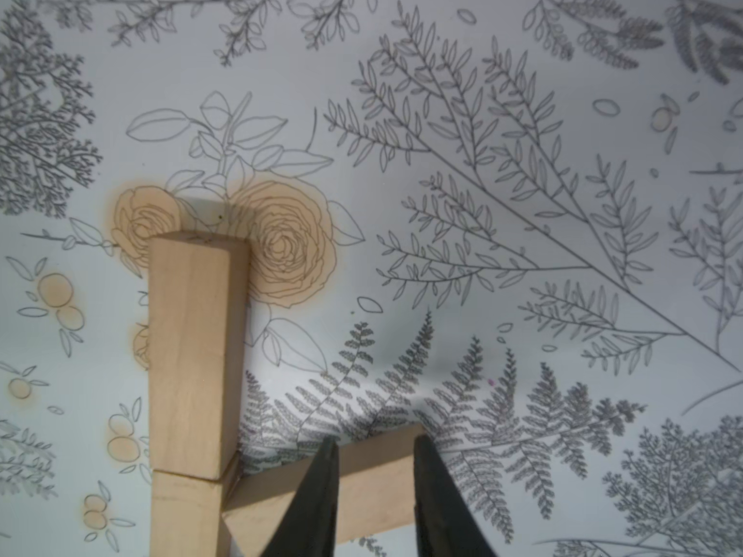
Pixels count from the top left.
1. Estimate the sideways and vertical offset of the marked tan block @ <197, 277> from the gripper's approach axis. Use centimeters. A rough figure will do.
left 5, up 4
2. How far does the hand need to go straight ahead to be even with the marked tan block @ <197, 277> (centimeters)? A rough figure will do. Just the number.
2
